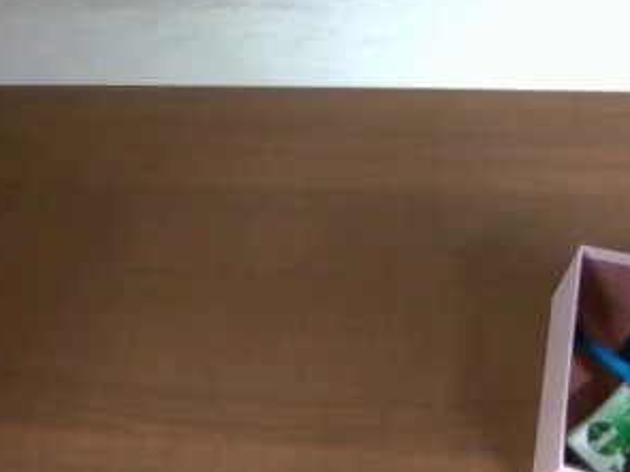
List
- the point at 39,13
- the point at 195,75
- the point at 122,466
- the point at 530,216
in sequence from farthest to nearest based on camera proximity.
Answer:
the point at 195,75, the point at 39,13, the point at 530,216, the point at 122,466

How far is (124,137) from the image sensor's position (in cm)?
79.5

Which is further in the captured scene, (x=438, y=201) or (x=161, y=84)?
(x=161, y=84)

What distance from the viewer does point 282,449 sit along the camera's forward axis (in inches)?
23.21

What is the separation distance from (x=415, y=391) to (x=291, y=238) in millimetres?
200

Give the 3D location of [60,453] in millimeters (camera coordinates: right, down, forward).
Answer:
(-221, 189, 595)

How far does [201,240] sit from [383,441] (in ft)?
0.89

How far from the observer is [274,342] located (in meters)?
0.65

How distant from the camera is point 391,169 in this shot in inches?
29.55

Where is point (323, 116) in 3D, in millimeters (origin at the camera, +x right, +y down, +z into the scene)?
(9, -137, 799)

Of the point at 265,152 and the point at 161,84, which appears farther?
the point at 161,84

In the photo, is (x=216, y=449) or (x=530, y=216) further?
(x=530, y=216)

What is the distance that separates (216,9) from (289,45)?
90mm

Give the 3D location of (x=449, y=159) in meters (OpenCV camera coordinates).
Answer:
(0.145, -0.083, 0.756)

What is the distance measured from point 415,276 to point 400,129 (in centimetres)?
19.1

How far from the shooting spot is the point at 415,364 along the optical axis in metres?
0.63

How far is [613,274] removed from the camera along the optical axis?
0.59m

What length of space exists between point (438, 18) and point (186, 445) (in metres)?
0.49

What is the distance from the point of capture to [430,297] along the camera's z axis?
664 millimetres

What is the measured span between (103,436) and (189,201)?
0.847 feet

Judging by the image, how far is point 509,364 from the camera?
62.4cm

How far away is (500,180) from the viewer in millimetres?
736

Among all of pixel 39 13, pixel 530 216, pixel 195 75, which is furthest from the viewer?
pixel 195 75
